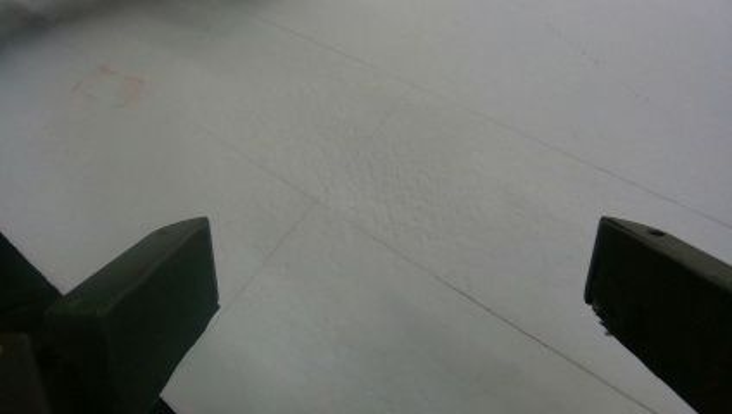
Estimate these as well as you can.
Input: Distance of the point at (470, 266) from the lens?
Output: 6.8 in.
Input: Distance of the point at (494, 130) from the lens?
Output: 8.1 in.
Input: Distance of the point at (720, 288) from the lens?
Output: 2.4 in.
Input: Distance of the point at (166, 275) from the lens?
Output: 2.8 in.
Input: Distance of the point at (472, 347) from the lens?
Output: 6.2 in.
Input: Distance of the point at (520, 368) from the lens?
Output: 6.0 in.
